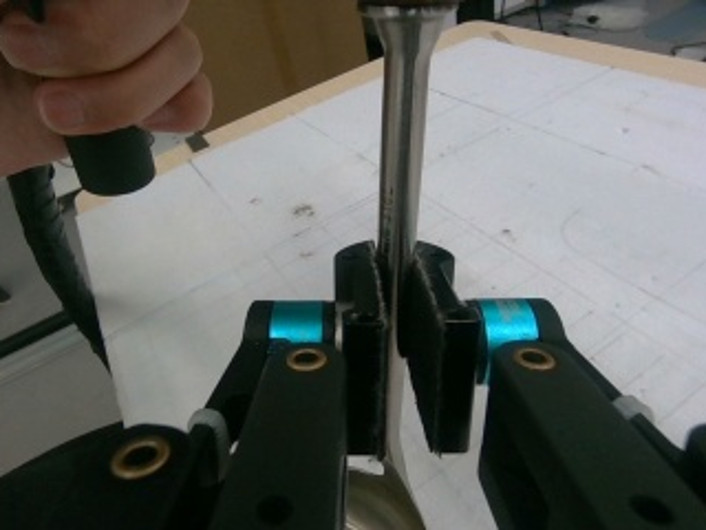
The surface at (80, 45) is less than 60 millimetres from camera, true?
No.
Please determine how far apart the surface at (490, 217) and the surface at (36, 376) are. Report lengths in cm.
Straight line: 129.6 centimetres.
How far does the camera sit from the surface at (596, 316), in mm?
Around 256 millimetres.
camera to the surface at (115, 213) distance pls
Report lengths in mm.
Close to 443 millimetres.
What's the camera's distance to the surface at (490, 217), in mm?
Maybe 334 millimetres.
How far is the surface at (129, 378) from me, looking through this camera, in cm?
Approximately 28.6 centimetres.
